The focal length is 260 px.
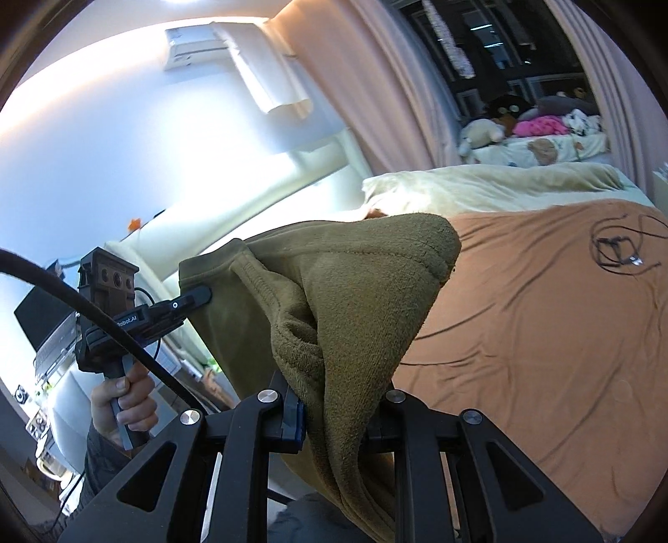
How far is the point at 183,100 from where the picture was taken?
1020mm

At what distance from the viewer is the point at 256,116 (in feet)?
4.293

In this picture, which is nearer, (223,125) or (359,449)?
(359,449)

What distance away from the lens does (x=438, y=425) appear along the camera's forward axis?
0.228ft

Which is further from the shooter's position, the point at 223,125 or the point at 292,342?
the point at 223,125

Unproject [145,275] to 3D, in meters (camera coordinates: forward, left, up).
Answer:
(0.874, 0.724, 0.029)

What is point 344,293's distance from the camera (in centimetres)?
8.5

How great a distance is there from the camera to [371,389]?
0.233 ft

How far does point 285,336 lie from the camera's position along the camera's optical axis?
9.1 cm

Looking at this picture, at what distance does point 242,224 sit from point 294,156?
20.69 inches

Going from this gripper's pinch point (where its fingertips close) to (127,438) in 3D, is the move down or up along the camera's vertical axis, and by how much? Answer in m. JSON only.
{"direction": "down", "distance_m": 0.102}

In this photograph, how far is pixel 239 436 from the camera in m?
0.062

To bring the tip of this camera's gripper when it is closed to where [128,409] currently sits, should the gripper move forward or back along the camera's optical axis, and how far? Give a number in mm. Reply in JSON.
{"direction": "forward", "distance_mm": 32}

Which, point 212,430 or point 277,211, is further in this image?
point 277,211

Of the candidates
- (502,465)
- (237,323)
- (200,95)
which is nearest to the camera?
(502,465)

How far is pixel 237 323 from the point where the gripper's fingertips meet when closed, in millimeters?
68

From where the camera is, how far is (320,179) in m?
1.529

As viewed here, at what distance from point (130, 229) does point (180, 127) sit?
0.588m

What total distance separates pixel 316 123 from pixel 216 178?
2.773 ft

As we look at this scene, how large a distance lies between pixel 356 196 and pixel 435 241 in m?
1.690

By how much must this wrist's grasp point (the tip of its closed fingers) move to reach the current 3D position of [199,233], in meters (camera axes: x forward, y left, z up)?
(0.947, 0.580, 0.254)

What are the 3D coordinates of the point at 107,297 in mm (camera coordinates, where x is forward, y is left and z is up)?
(182, 204, -13)

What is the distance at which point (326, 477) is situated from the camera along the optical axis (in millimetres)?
80

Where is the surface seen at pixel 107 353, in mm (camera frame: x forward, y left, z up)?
(161, 187, -59)

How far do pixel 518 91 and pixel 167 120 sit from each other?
6.887 feet

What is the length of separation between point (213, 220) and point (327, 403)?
3.974ft

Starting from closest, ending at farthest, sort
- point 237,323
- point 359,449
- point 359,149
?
point 359,449 < point 237,323 < point 359,149
